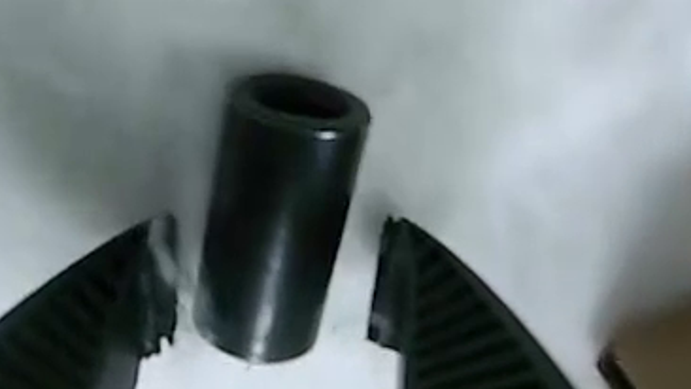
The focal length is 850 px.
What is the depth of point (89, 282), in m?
0.118
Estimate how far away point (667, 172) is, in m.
0.140
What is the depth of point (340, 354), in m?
0.155
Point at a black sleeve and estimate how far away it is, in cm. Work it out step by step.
Position in the image: (278, 212)
Endpoints: (238, 357), (305, 76)
Span in pixels = sqrt((305 - 238)**2 + (357 - 76)**2) = 289 px
Physical span ~ 4.4 cm
Distance = focal length * physical span / span in pixels = 850 * 4.4 / 289 = 12.9 cm
